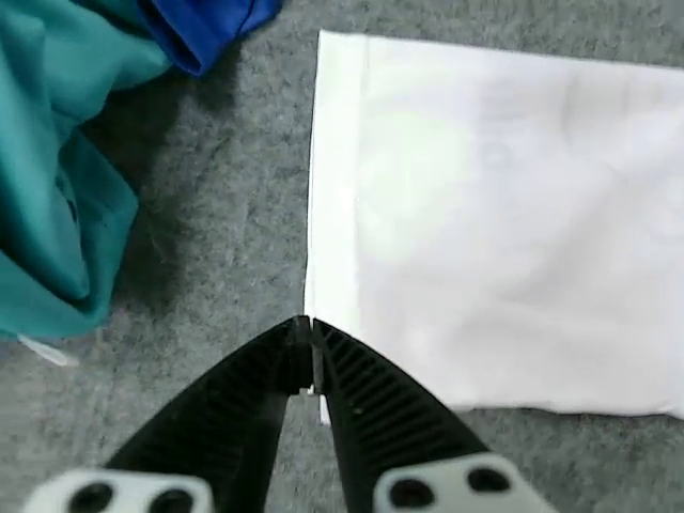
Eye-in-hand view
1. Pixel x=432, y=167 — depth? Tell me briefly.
Somewhere near 20.1 centimetres.
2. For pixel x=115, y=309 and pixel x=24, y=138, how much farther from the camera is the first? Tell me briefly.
Around 7.5 centimetres, I think.
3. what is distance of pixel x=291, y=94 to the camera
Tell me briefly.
Somewhere near 20.1 centimetres.
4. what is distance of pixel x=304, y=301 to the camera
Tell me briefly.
It's roughly 20.2 centimetres from the lens.
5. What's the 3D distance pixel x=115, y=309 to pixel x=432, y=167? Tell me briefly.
14.2 centimetres or so.
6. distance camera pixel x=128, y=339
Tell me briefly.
I'd estimate 20.0 centimetres.
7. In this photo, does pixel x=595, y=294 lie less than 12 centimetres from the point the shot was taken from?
No
